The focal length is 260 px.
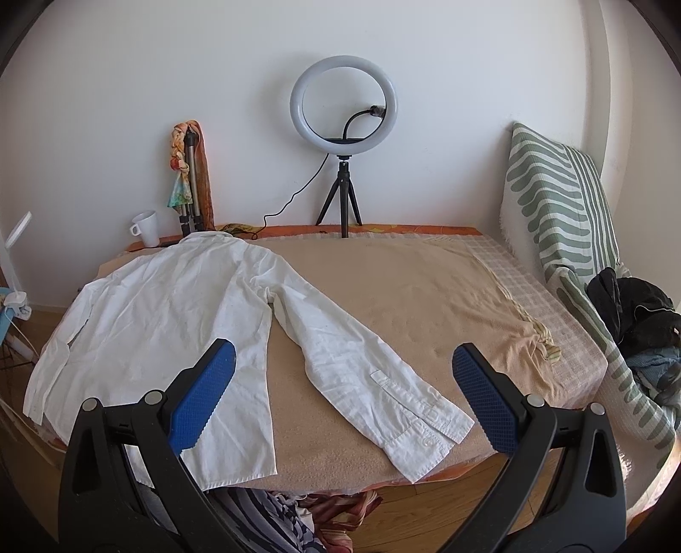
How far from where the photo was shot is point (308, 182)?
694mm

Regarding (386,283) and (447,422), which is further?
(386,283)

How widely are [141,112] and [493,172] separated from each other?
3.674ft

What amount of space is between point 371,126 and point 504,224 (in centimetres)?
53.0

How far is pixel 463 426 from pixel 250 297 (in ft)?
1.282

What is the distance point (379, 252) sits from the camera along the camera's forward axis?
0.622 metres

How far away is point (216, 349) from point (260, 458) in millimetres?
224

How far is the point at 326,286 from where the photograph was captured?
498 millimetres

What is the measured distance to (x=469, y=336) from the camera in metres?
0.401

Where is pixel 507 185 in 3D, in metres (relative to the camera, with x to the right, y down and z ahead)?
(0.540, -0.273, 0.703)

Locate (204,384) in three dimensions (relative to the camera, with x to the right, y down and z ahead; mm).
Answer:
(-48, 40, 76)

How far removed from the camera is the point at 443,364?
0.356 metres

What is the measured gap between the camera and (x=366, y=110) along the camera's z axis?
0.577 m

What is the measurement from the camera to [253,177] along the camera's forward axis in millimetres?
660

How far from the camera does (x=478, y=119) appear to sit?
2.098 feet

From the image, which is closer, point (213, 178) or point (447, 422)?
point (447, 422)

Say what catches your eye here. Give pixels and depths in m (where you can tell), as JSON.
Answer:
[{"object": "ring light", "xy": [344, 106]}, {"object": "striped cushion", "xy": [553, 200], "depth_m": 0.592}]
